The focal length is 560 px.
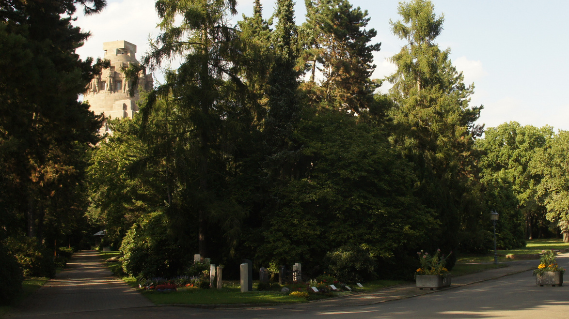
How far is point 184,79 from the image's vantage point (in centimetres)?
2395

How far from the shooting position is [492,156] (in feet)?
248

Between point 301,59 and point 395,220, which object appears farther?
point 301,59

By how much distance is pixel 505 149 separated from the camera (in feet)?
245

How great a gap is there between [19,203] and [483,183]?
29.1 meters

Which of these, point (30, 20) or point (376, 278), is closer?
point (30, 20)

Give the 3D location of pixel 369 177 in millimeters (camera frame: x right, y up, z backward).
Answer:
(3978, -851, -25624)

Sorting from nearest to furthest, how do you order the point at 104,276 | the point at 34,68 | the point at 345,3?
the point at 34,68 → the point at 104,276 → the point at 345,3

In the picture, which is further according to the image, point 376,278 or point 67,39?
point 376,278

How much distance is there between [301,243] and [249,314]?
317 inches

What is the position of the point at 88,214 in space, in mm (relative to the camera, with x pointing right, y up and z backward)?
(-19157, -5358, -56865)

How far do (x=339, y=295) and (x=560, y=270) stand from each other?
9369 millimetres

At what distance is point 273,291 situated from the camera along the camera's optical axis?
2137 cm

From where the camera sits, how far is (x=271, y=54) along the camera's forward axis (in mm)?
24529

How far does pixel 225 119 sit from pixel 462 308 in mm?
13707

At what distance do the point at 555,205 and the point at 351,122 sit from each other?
44.6m

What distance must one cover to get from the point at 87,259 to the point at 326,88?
32115 mm

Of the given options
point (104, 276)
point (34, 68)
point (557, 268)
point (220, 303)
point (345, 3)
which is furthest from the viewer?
point (345, 3)

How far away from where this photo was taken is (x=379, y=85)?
4273 cm

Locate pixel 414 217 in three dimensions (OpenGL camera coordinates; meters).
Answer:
(6.06, -2.67, -25.46)

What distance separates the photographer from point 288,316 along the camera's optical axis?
50.5 feet

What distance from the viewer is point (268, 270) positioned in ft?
79.7

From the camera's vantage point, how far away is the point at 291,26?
27340 millimetres
